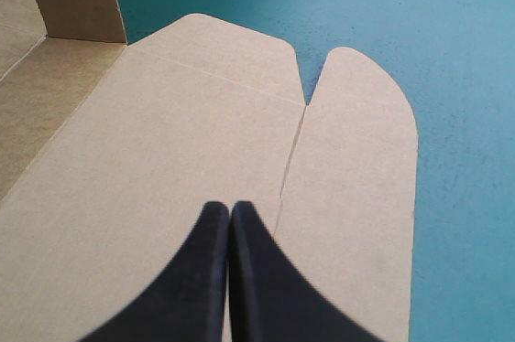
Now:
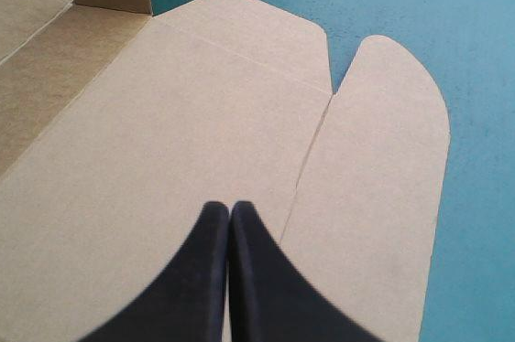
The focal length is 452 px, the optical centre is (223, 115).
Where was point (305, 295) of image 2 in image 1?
on the gripper
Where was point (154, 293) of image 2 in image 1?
on the gripper
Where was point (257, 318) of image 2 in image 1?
on the gripper
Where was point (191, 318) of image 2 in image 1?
on the gripper
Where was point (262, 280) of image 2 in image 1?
on the gripper
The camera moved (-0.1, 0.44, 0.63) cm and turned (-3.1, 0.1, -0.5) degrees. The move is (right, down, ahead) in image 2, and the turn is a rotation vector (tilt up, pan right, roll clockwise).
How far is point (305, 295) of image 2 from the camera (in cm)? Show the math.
Match in image 1: it moves with the camera, so can't triangulate
Estimated depth ≈ 7.7 cm
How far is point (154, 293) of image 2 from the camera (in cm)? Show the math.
Match in image 1: it moves with the camera, so can't triangulate
Estimated depth ≈ 7.7 cm
